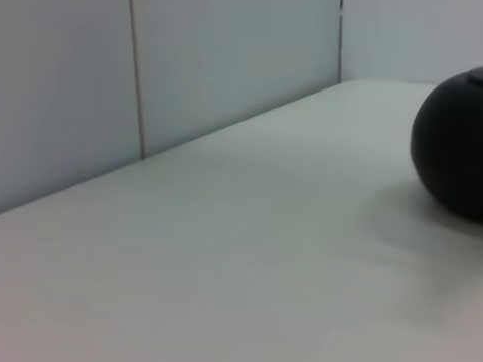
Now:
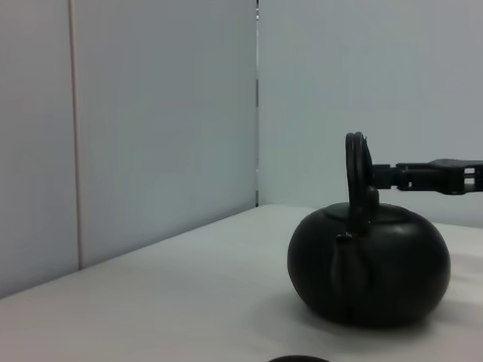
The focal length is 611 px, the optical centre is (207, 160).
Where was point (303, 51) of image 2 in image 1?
out of view
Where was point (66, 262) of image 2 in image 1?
[126, 150]
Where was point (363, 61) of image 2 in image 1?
out of view
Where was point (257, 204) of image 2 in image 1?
[339, 80]
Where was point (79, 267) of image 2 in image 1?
[142, 156]
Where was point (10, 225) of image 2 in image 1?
[57, 107]
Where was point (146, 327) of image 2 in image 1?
[231, 229]
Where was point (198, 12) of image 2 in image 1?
out of view
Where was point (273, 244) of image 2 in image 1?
[370, 125]
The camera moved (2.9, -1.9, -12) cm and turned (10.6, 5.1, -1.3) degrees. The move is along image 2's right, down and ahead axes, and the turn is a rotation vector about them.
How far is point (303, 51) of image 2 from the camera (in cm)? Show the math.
Match in image 1: out of view, so can't triangulate
Estimated depth ≈ 92.2 cm
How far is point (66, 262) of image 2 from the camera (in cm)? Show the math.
Match in image 1: (126, 150)
Lens distortion: small
With the camera's turn undone = (126, 150) rotated by (-10.6, -5.1, 1.3) degrees = (67, 262)
Parallax in x = 67 - 66 = 1 px, too small to triangulate
Estimated depth ≈ 65.1 cm
